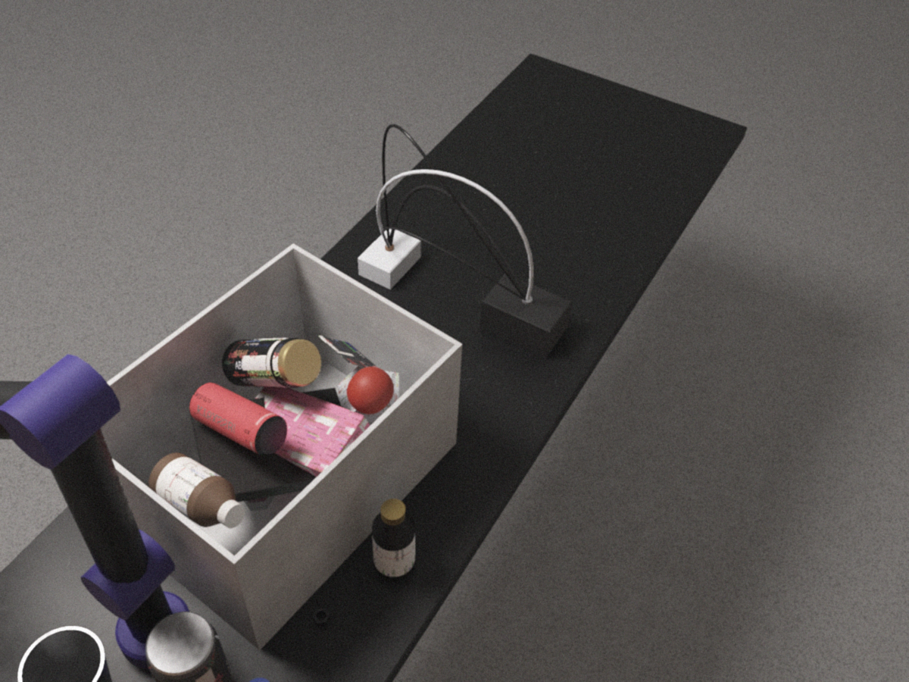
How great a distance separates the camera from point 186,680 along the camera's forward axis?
99.4 cm

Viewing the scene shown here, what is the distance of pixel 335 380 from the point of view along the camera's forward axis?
1.43m

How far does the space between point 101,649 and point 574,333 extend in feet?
2.76

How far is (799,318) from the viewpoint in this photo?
2.77 m

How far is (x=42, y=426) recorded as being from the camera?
0.76 m

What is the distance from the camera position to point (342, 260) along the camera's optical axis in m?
1.61

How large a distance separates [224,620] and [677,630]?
126.6cm

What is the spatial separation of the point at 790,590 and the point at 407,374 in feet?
4.35

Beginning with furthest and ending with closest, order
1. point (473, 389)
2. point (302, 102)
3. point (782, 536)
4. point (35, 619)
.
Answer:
point (302, 102)
point (782, 536)
point (473, 389)
point (35, 619)

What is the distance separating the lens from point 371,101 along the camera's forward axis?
344.3 centimetres

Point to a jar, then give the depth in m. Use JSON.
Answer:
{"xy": [186, 651], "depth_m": 0.997}

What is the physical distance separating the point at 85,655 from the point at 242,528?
253 mm

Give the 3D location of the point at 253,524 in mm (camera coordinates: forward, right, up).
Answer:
(1262, -273, -248)

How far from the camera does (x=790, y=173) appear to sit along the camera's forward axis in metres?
3.24

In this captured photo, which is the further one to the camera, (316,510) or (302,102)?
(302,102)

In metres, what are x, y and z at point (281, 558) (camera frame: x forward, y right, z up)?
(1.072, -0.199, -0.250)

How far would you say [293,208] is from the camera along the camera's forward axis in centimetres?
302.6

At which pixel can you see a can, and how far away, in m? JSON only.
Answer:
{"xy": [238, 419], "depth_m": 1.147}

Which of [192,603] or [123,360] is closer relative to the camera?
[192,603]
